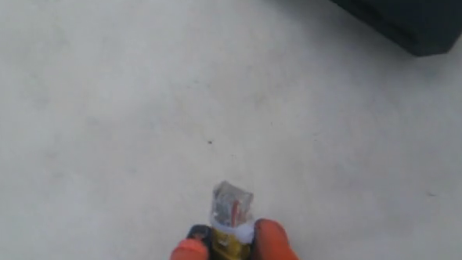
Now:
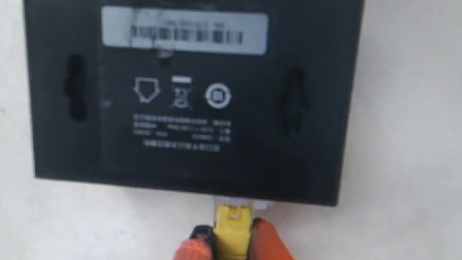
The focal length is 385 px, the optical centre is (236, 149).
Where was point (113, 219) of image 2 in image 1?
[189, 63]
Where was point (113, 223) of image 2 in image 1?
[190, 68]
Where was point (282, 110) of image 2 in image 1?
out of view
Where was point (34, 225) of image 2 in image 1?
[106, 66]
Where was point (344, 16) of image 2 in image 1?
out of view
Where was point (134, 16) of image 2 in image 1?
out of view
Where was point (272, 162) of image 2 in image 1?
out of view
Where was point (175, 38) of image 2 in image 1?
out of view
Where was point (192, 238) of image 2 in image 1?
on the gripper
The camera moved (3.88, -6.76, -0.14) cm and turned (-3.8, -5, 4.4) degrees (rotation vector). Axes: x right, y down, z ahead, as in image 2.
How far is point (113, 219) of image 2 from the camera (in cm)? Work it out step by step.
Same point in image 1: (189, 63)
Lens distortion: small
Corrected for the turn = (189, 63) rotated by (3.8, 5, -4.4) degrees = (215, 39)
Shift in y = 39 - 219 = -180 px
Pixels from centre = 39 - 149 = -110 px
Depth = (focal length * move down - pixels from centre * move ahead) / shift = (385 * (-6.76) - (-110) * (-0.14)) / (-180) = (-2602.6 - 15.4) / (-180) = -2618 / (-180) = 14.5 cm
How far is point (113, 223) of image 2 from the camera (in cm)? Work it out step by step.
Same point in image 1: (190, 68)
Lens distortion: small
Corrected for the turn = (190, 68) rotated by (3.8, 5, -4.4) degrees = (216, 44)
Shift in y = 44 - 223 = -179 px
Pixels from centre = 44 - 149 = -105 px
Depth = (focal length * move down - pixels from centre * move ahead) / shift = (385 * (-6.76) - (-105) * (-0.14)) / (-179) = (-2602.6 - 14.7) / (-179) = -2617.3 / (-179) = 14.6 cm
